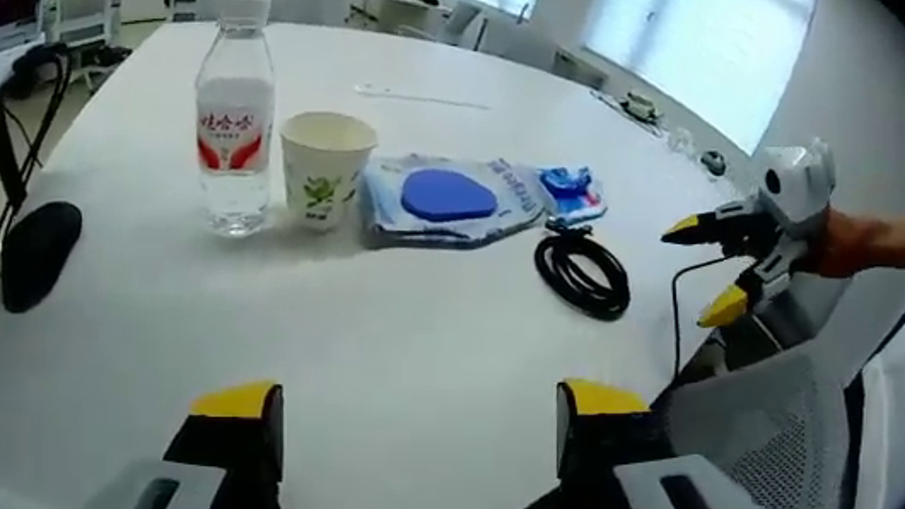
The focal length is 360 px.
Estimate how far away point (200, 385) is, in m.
0.161
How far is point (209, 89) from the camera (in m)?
0.174
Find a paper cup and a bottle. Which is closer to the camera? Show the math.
Paper cup: pixel (328, 156), depth ≈ 23.3 cm
Bottle: pixel (236, 70), depth ≈ 17.7 cm
Comparison: 17.7 < 23.3
Closer: bottle
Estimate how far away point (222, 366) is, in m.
0.175
